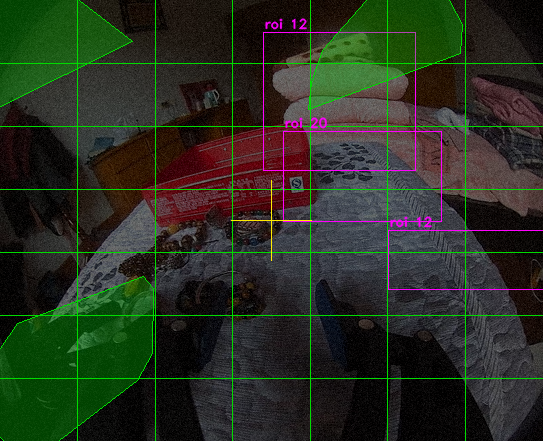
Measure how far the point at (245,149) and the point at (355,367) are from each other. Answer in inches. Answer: 17.4 in
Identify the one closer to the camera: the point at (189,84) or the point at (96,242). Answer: the point at (96,242)
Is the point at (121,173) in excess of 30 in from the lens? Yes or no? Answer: yes
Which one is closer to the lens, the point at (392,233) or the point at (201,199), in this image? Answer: the point at (392,233)
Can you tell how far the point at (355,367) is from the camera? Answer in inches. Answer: 2.4 in
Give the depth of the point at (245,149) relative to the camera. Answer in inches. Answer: 16.8 in
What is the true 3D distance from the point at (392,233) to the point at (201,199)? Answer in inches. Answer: 8.9 in
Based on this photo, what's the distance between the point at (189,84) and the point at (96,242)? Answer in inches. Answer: 87.9 in
